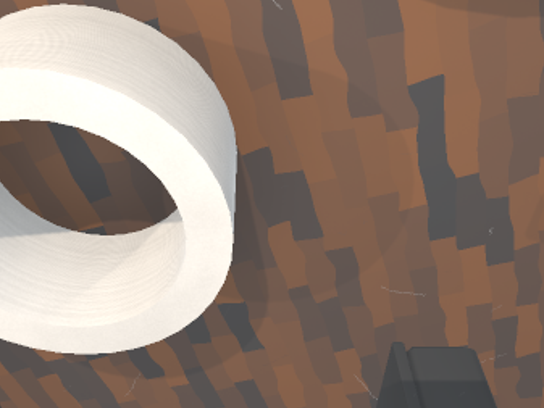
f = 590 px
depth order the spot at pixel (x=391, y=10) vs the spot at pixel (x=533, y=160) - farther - The spot at pixel (x=533, y=160)
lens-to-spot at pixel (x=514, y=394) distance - 293 mm
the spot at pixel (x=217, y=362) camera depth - 274 mm
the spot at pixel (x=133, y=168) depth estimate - 210 mm
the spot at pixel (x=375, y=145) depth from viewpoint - 208 mm
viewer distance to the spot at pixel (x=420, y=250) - 237 mm
